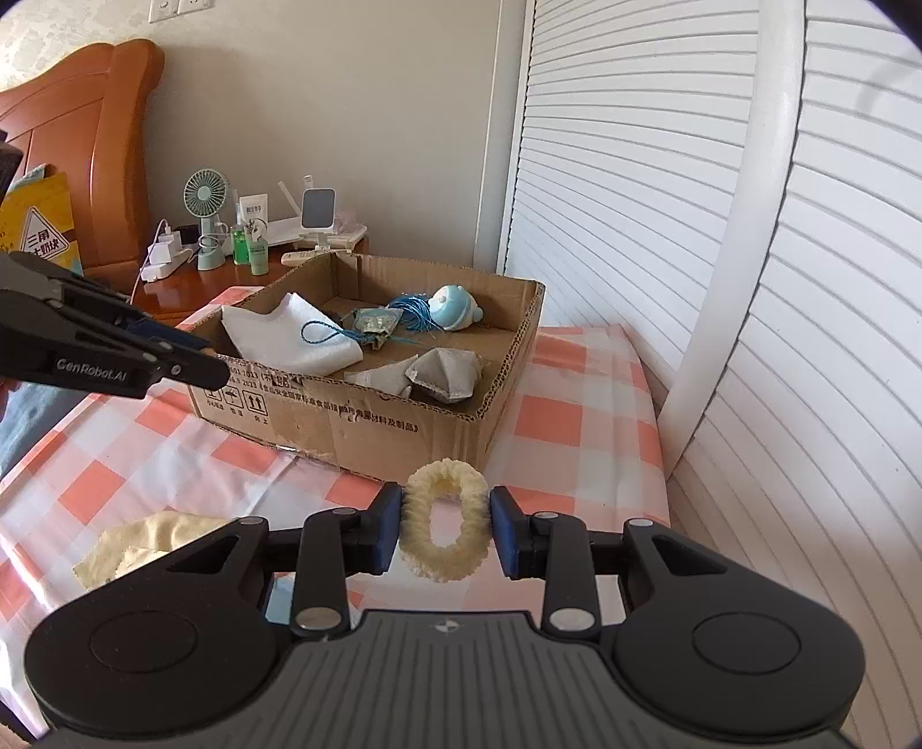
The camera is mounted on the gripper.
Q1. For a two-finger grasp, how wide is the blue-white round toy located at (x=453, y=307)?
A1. 4.7 centimetres

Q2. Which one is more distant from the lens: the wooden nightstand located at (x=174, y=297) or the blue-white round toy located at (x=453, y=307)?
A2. the wooden nightstand

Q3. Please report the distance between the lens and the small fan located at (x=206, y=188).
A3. 69.3 centimetres

